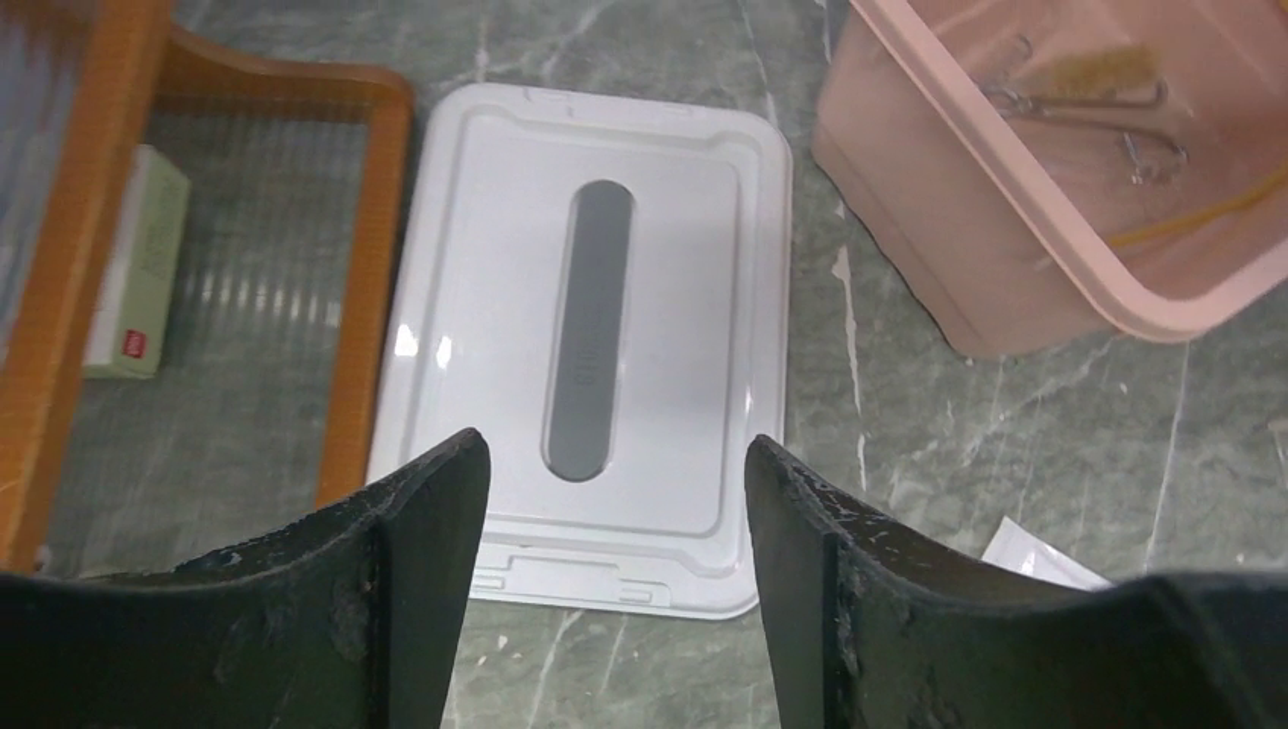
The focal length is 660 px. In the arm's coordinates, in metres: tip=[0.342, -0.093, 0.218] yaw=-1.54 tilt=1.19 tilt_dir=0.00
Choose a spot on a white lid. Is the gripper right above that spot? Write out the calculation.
White lid: pixel (602, 224)
Going straight down, the gripper lands at: (599, 513)
Gap right in the picture: about -0.003 m
Gap up in the picture: about 0.159 m
Picture right, in the arm's axes = (cos(yaw), sin(yaw)) = (cos(-1.54), sin(-1.54)) = (0.031, -1.000)
Picture up, in the arm's axes = (-sin(yaw), cos(yaw)) = (1.000, 0.031)
Move = gap right * picture right + gap up * picture up = -0.003 * (0.031, -1.000) + 0.159 * (1.000, 0.031) = (0.159, 0.008) m
Goal = tip + move = (0.342, -0.093) + (0.159, 0.008) = (0.501, -0.085) m
Length of the move = sqrt(0.159^2 + 0.008^2) = 0.159 m
Lined up (within 0.02 m)? 0.159 >= 0.02, so no
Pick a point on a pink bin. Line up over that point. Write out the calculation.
Pink bin: pixel (995, 198)
Going straight down, the gripper lands at: (599, 513)
Gap right in the picture: about 0.157 m
Gap up in the picture: about 0.120 m
Picture right, in the arm's axes = (cos(yaw), sin(yaw)) = (cos(-1.54), sin(-1.54)) = (0.031, -1.000)
Picture up, in the arm's axes = (-sin(yaw), cos(yaw)) = (1.000, 0.031)
Move = gap right * picture right + gap up * picture up = 0.157 * (0.031, -1.000) + 0.120 * (1.000, 0.031) = (0.125, -0.153) m
Goal = tip + move = (0.342, -0.093) + (0.125, -0.153) = (0.467, -0.246) m
Length of the move = sqrt(0.125^2 + (-0.153)^2) = 0.198 m
Lined up before the move (within 0.02 m)? 0.198 >= 0.02, so no
